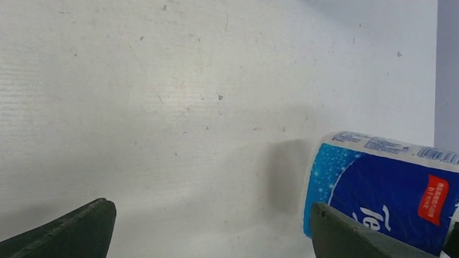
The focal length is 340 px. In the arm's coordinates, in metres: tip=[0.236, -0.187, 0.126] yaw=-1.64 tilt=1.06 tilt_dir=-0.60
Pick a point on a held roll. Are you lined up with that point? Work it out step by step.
Held roll: at (390, 188)
Spot straight below the gripper: (105, 189)
Gap right in the picture: about 0.157 m
Gap up in the picture: about 0.001 m
Picture right, in the arm's axes = (cos(yaw), sin(yaw)) = (cos(-1.64), sin(-1.64)) = (-0.069, -0.998)
Picture up, in the arm's axes = (-sin(yaw), cos(yaw)) = (0.998, -0.069)
Move = gap right * picture right + gap up * picture up = 0.157 * (-0.069, -0.998) + 0.001 * (0.998, -0.069) = (-0.010, -0.157) m
New position = tip + move = (0.236, -0.187) + (-0.010, -0.157) = (0.226, -0.344) m
Distance to move = sqrt((-0.010)^2 + (-0.157)^2) = 0.157 m
Lined up (within 0.02 m)? 0.157 >= 0.02, so no
